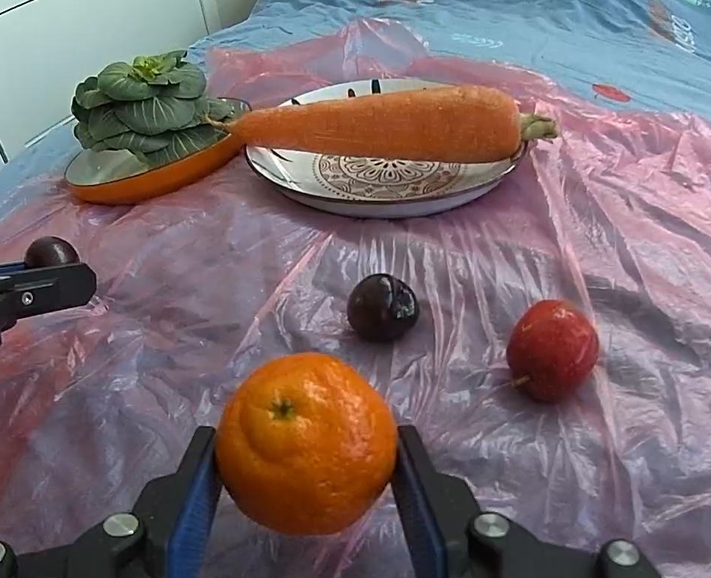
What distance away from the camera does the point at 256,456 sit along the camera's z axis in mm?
92

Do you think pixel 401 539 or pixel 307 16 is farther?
pixel 307 16

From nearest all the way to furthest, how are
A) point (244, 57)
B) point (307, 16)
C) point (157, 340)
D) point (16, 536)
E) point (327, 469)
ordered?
point (327, 469) < point (16, 536) < point (157, 340) < point (244, 57) < point (307, 16)

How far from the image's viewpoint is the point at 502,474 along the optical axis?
13.5 centimetres

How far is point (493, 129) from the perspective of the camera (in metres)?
0.256

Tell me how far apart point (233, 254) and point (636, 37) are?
0.790 meters

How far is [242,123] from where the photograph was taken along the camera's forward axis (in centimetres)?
28.6

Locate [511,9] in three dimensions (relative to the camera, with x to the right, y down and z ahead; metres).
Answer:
(0.299, -0.512, 0.700)

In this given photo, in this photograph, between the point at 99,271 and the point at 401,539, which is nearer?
the point at 401,539

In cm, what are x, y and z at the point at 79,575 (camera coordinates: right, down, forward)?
(-4.4, 4.6, 5.4)

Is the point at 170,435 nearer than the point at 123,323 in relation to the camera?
Yes

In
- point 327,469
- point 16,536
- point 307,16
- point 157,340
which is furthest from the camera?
point 307,16

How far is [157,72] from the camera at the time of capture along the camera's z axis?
1.033 feet

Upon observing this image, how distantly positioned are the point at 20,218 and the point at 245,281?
9.39 inches

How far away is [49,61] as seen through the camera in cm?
73.2

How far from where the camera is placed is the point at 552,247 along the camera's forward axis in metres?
0.209

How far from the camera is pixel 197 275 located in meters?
0.222

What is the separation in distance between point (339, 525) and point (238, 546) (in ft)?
0.169

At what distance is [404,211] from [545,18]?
67.7cm

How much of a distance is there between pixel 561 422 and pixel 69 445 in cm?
18.8

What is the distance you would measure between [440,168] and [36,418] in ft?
0.901

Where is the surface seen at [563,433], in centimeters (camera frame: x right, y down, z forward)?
(7.2, 4.8, 14.1)

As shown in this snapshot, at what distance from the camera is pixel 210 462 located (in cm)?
9.9
